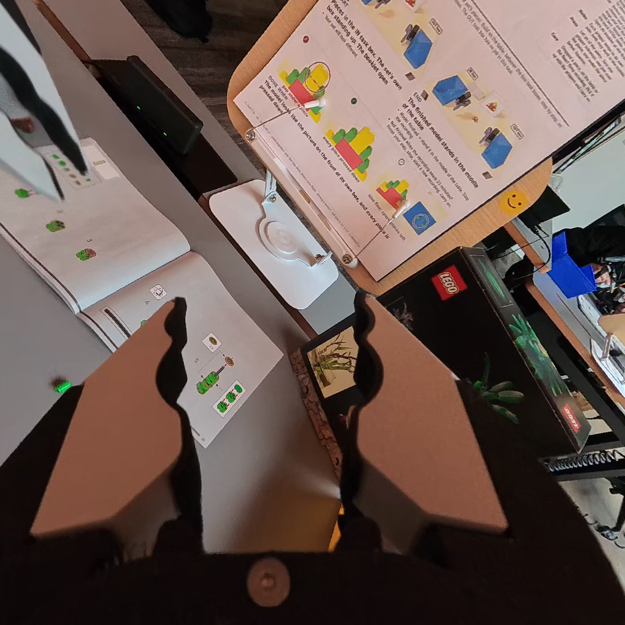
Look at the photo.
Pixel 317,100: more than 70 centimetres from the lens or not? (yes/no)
no
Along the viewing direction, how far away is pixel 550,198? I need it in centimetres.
145.4 centimetres
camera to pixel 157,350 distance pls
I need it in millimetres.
98 millimetres
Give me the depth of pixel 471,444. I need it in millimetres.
77 millimetres
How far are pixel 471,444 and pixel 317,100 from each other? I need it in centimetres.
44.4 centimetres
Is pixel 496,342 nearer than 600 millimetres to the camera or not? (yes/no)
yes
